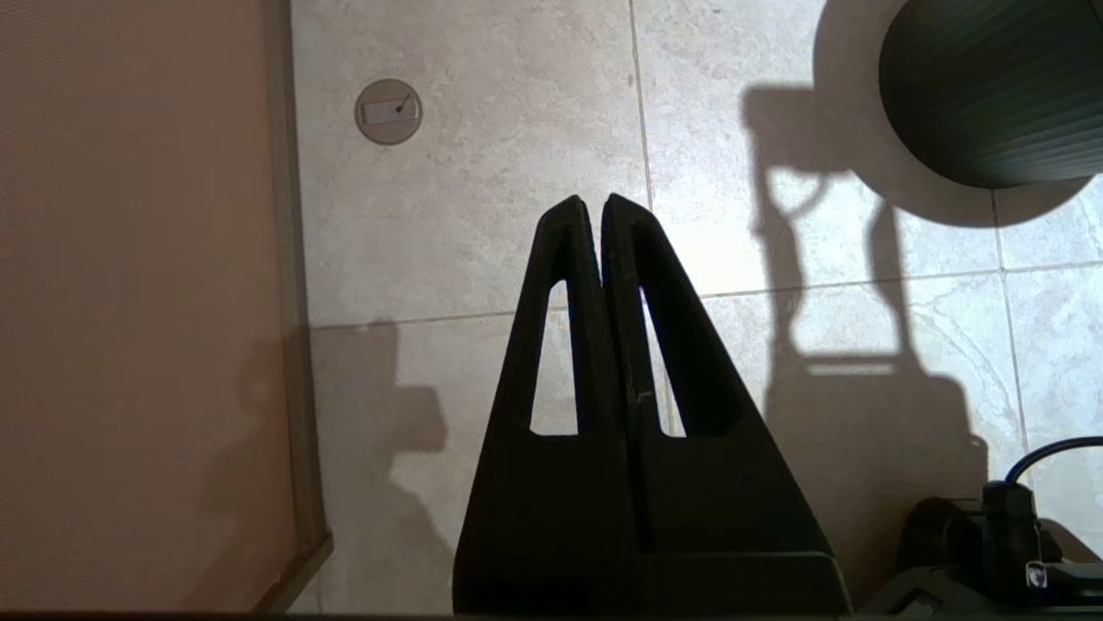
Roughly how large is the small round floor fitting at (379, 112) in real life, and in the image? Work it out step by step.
Real size: about 6.0 cm
Endpoints: (354, 112), (423, 112)
Size in the image = 423 - 354 = 69 px
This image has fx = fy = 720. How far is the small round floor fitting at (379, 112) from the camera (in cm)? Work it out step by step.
Distance = focal length * real size / size in the image = 720 * 6.0 / 69 = 62.6 cm
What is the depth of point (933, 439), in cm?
62.1
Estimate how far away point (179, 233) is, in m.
0.424
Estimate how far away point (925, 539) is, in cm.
55.8
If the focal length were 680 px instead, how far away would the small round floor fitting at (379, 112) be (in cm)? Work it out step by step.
Distance = focal length * real size / size in the image = 680 * 6.0 / 69 = 59.1 cm
